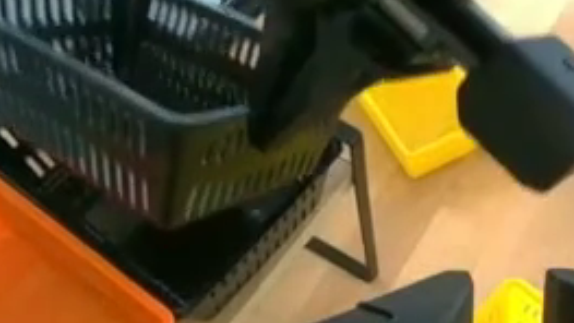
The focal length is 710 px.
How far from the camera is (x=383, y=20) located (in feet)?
0.781

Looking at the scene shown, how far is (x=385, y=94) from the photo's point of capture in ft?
2.054

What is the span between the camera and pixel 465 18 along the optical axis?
0.228m

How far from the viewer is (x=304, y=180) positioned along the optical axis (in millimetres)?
387

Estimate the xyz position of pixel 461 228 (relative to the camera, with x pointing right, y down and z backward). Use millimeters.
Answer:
(139, 53, -547)

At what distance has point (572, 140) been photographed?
8.15 inches

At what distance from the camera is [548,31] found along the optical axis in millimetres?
657

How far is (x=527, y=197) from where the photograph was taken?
1.822ft

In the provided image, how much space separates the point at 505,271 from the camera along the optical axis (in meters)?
0.519

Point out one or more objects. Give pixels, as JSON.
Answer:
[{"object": "black basket", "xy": [97, 64]}]

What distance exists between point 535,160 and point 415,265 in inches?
12.95

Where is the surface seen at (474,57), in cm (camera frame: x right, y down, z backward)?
(6.2, -3.4, -22.7)
